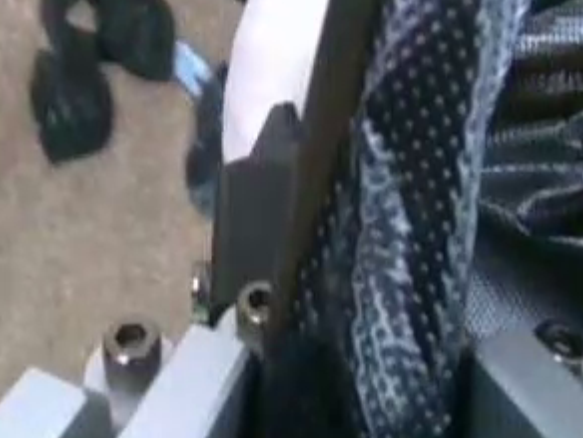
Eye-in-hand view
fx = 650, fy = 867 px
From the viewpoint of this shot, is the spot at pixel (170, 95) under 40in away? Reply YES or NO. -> YES
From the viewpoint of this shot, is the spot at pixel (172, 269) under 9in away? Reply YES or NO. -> NO
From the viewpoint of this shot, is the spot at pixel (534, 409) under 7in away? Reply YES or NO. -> YES
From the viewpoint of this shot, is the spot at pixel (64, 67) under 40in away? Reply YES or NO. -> YES
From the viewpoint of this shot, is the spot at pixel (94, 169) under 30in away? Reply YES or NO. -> YES
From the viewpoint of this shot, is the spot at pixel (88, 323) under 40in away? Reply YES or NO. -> YES
